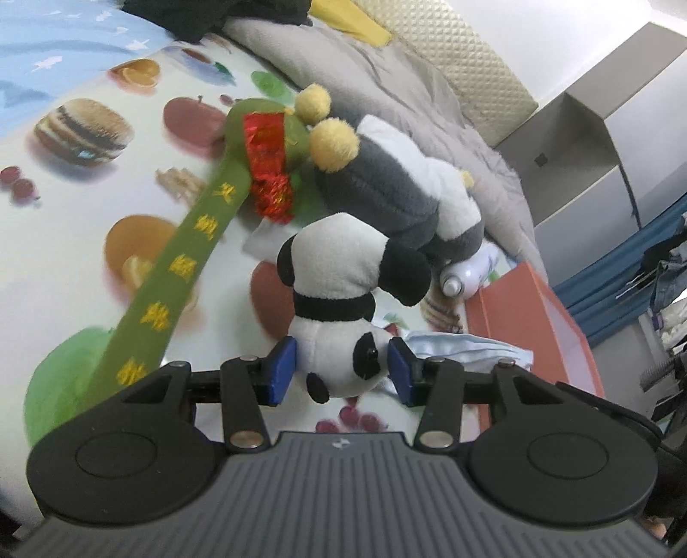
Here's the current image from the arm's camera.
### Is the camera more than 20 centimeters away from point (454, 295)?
Yes.

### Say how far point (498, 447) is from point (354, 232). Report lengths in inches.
4.6 inches.

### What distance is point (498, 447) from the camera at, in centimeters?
5.3 centimeters.

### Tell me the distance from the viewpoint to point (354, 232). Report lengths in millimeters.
154 millimeters.

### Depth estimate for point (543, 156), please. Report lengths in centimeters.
188.0 centimeters.

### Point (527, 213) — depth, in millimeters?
1226 millimeters.

